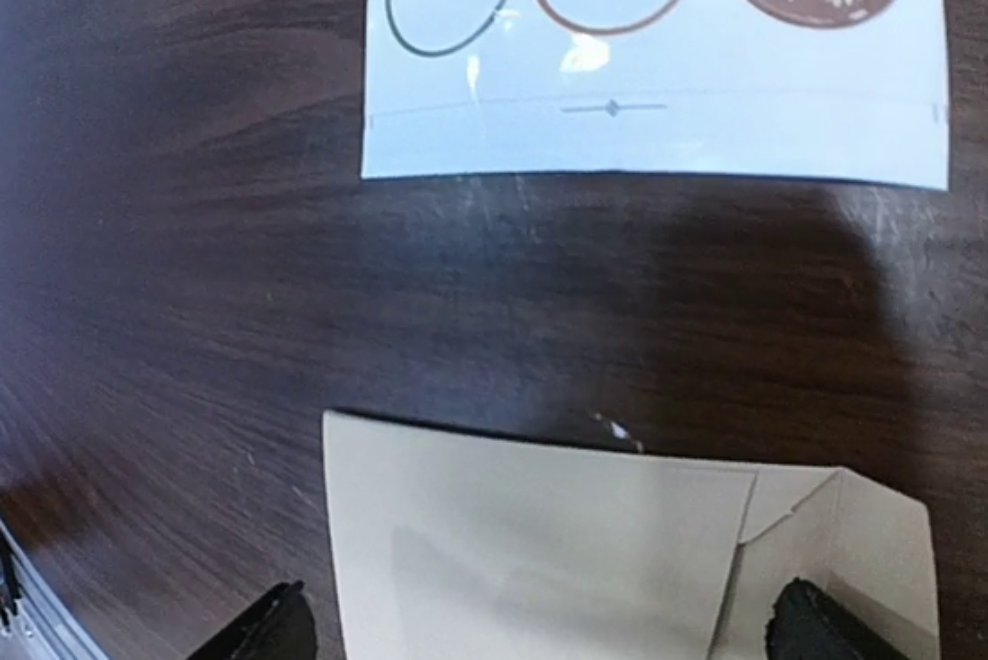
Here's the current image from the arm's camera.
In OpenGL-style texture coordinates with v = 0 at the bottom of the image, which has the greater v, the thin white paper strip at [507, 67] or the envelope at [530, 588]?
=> The thin white paper strip
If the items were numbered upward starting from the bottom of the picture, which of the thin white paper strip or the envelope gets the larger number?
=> The thin white paper strip
